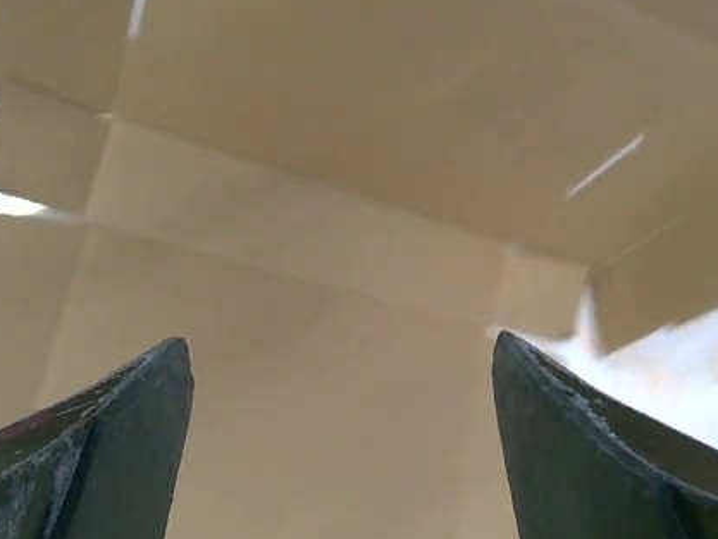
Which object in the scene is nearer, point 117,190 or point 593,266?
point 117,190

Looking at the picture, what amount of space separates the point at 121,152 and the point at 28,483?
376 millimetres

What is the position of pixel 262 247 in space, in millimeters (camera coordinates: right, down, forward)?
(-61, -14, 427)

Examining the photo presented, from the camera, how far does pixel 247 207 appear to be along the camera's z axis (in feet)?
1.412

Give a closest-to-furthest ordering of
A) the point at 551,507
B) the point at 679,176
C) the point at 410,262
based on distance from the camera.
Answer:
1. the point at 551,507
2. the point at 679,176
3. the point at 410,262

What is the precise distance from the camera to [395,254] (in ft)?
1.459

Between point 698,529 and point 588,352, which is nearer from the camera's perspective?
point 698,529

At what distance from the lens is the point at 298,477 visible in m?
0.399

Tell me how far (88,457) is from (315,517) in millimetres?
329

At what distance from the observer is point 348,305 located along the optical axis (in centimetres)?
43.0

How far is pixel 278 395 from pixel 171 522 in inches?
3.62

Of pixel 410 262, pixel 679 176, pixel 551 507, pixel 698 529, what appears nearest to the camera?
pixel 698 529

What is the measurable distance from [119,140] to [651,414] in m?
0.395

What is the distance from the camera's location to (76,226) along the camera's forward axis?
1.328ft

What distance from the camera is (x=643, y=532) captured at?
0.244 ft

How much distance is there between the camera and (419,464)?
416 mm

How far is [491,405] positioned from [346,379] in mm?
96

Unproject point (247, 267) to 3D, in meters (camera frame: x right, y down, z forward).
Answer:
(-0.070, -0.001, 0.421)

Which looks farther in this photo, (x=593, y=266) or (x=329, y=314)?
(x=593, y=266)

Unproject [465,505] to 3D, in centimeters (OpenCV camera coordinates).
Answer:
(6.6, 14.6, 41.7)

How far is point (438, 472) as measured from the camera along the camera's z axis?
418 millimetres

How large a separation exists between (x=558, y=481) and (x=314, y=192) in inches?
13.95

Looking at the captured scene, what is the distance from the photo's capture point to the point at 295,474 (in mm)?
399
